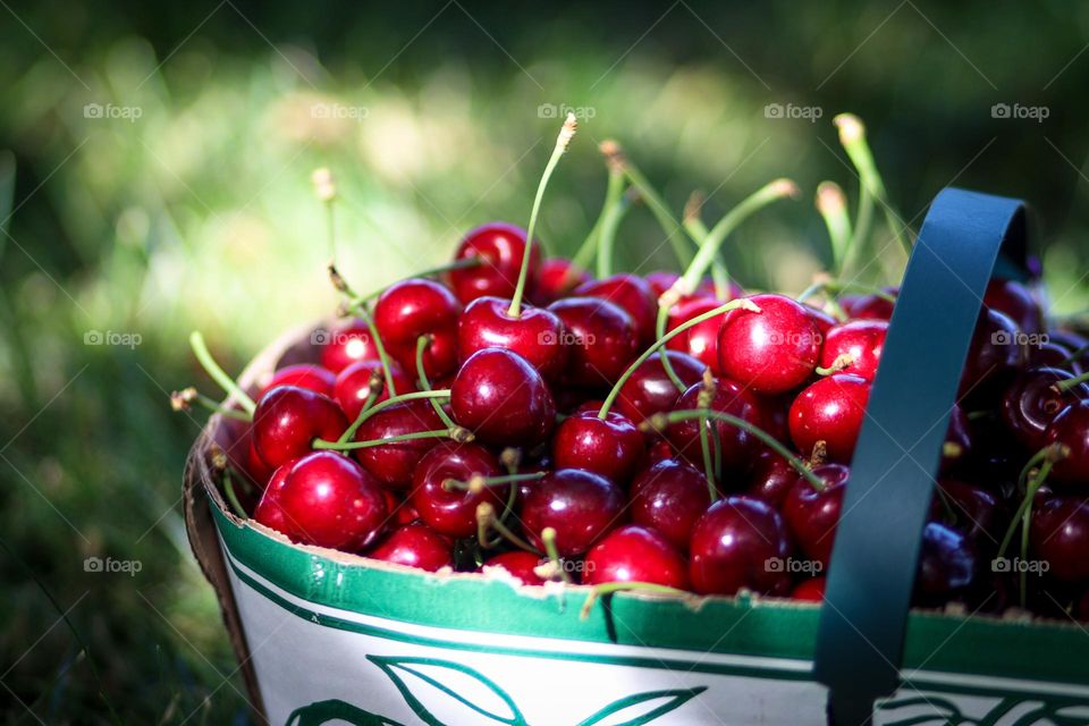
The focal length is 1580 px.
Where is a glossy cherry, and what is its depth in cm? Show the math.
Pixel: (328, 504)
Opposite edges: (266, 494), (387, 513)
Size in pixels = sqrt((387 - 266)^2 + (513 - 494)^2) = 122 px
Real size ≈ 2.4 cm
Depth = focal length * real size / size in pixels = 1580 * 2.4 / 122 = 31.1 cm
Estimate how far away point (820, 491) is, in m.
0.295
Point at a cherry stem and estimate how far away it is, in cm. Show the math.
Pixel: (537, 209)
Opposite edges: (512, 315), (568, 114)
Size in pixels = sqrt((568 - 512)^2 + (315 - 114)^2) = 209 px
Real size ≈ 4.3 cm
Depth = focal length * real size / size in pixels = 1580 * 4.3 / 209 = 32.5 cm
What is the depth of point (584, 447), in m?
0.318
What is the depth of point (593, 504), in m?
0.302
